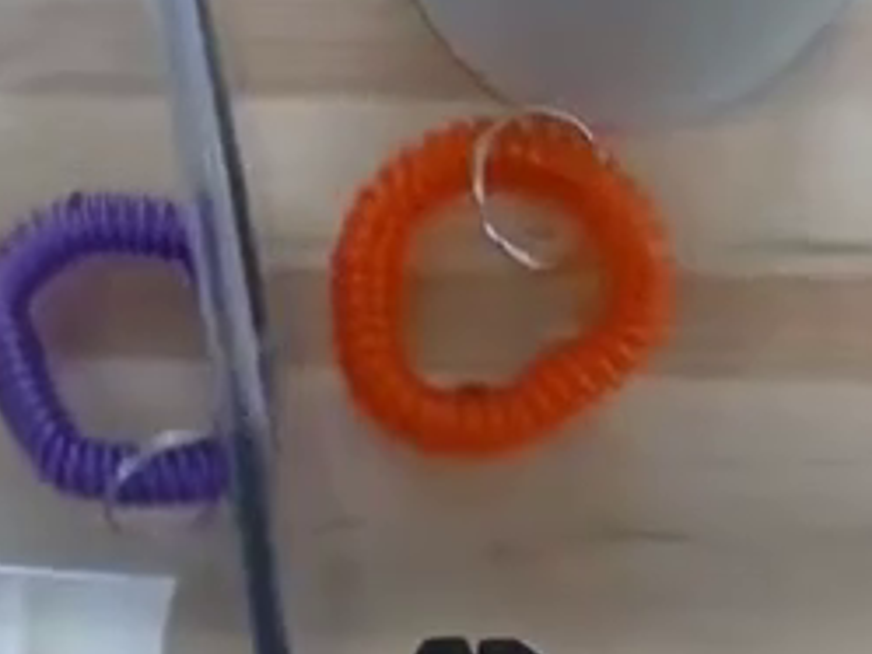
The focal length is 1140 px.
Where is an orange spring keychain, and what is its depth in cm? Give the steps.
Location: (537, 152)
Edge pixels: (347, 382), (632, 185)
Span in pixels = √((632 − 347)² + (382 − 185)²) = 346 px
True span ≈ 5.3 cm
Depth = focal length × true span / span in pixels = 1140 × 5.3 / 346 = 17.5 cm
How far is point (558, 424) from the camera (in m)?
0.178
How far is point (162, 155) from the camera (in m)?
0.190
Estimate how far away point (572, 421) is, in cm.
18.2
